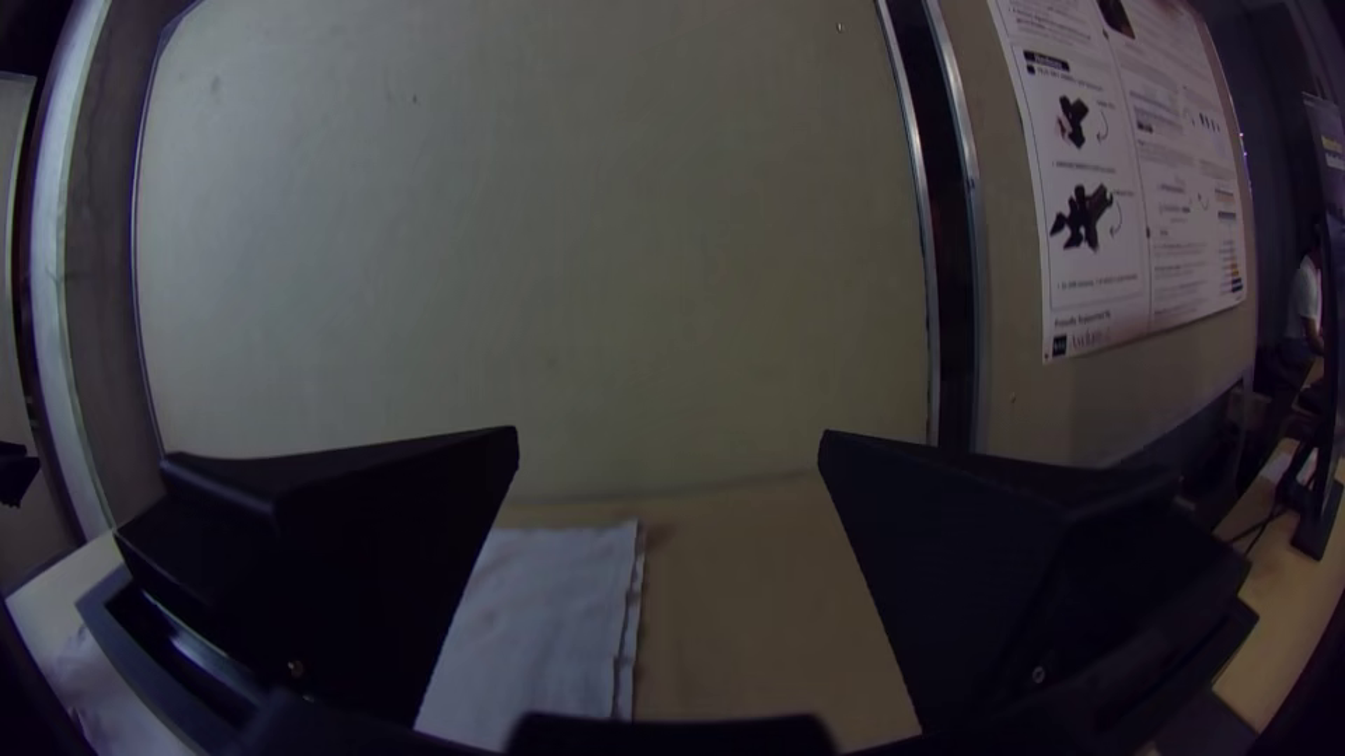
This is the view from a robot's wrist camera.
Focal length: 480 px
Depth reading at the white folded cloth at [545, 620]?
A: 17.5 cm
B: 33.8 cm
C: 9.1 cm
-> B
